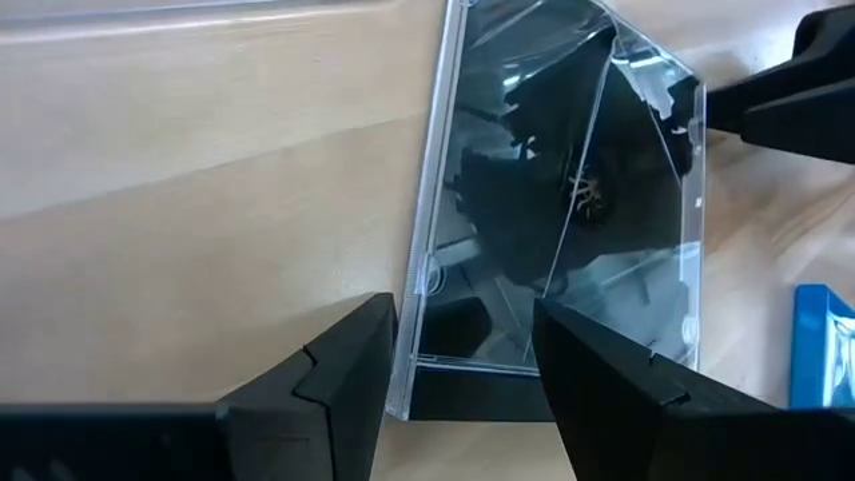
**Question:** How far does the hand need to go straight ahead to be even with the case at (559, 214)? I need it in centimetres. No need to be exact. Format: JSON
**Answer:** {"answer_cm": 4}

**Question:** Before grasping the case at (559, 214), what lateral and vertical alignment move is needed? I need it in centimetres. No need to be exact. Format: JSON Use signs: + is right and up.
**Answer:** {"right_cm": 3, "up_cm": 1}

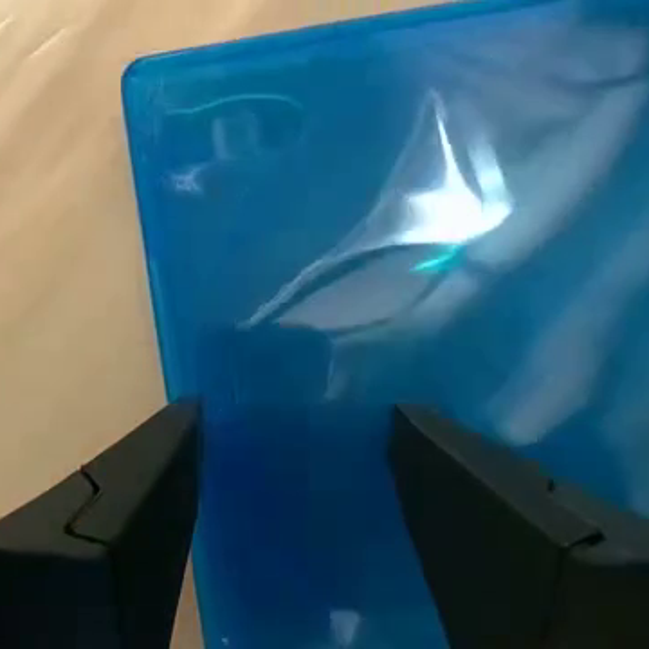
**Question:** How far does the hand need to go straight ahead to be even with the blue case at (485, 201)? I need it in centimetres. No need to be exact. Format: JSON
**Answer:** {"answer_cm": 2}

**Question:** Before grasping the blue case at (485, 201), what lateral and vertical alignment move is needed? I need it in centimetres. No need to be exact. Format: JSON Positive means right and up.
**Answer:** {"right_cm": 4, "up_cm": 4}

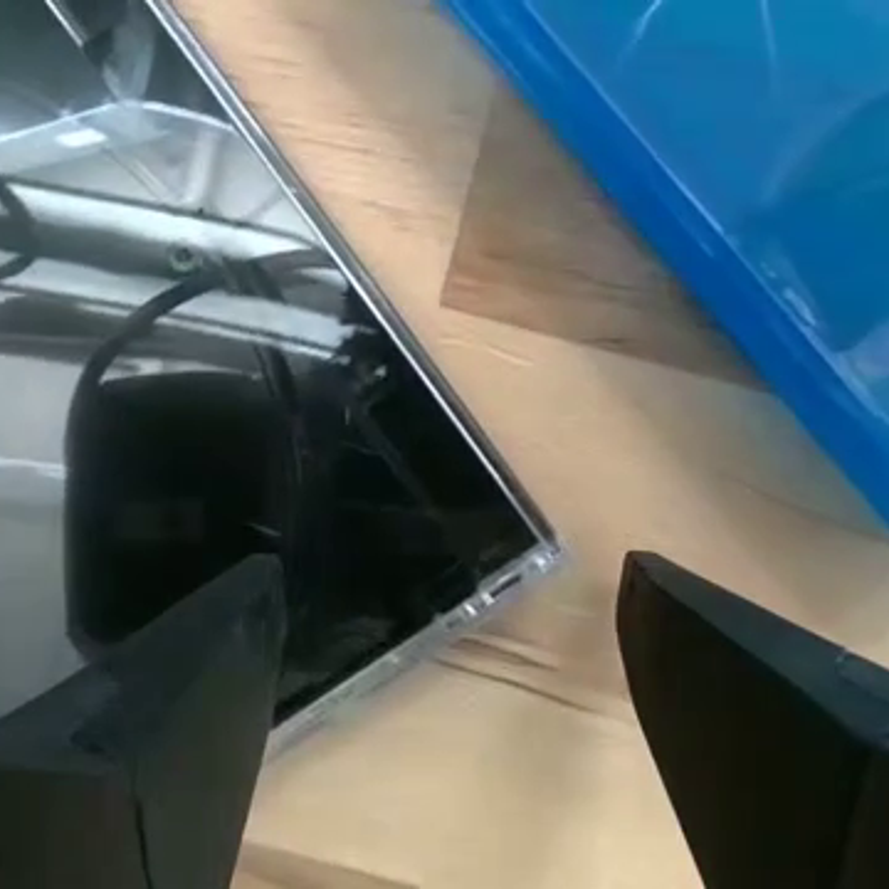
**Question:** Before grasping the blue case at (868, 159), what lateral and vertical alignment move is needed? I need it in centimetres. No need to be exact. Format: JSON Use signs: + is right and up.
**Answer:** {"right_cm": 5, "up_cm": 5}

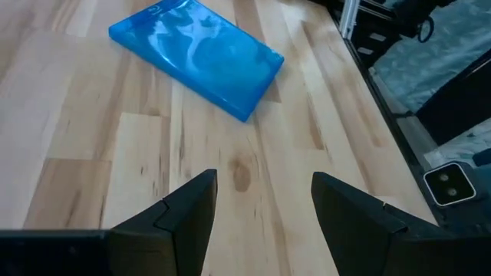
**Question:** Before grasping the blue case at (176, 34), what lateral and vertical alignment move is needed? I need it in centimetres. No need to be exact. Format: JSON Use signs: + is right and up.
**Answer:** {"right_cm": -9, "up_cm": 7}

